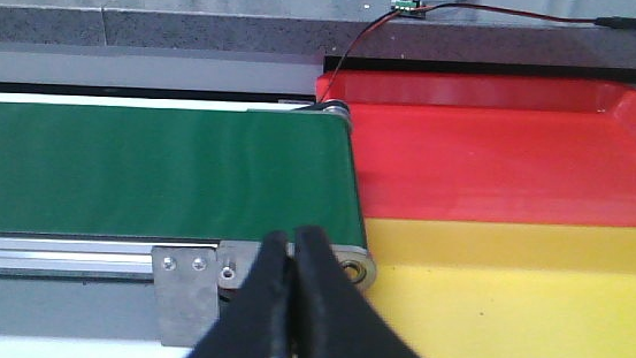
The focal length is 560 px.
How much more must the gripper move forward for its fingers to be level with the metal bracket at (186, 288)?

Roughly 0.150 meters.

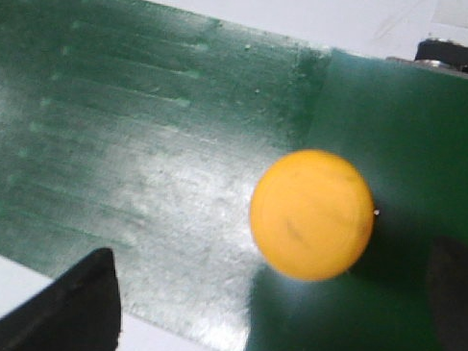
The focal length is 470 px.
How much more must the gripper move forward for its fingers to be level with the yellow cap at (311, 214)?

Roughly 0.035 meters.

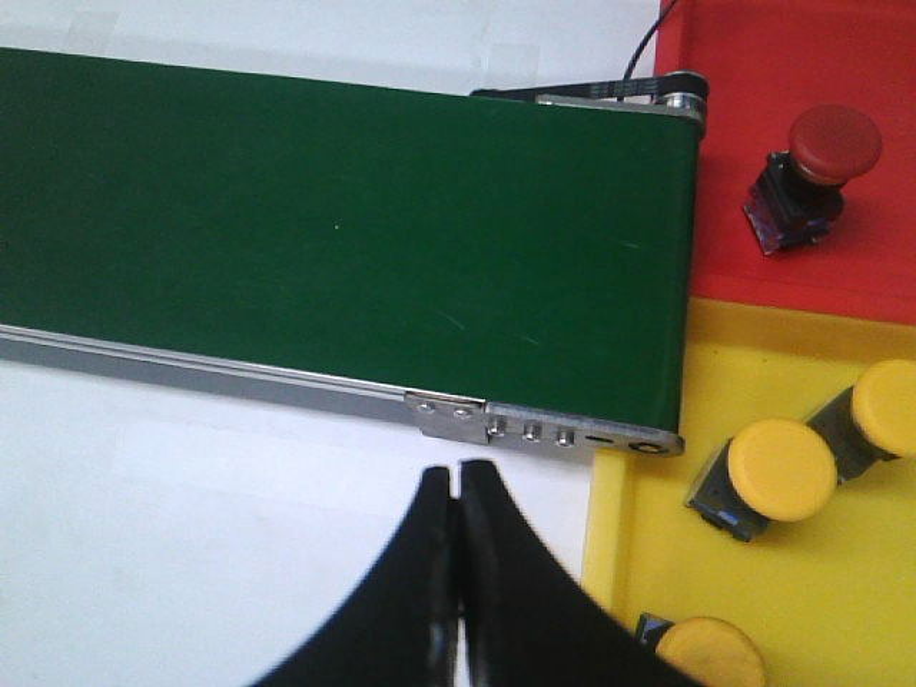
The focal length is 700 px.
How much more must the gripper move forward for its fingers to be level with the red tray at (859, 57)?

Roughly 0.346 meters.

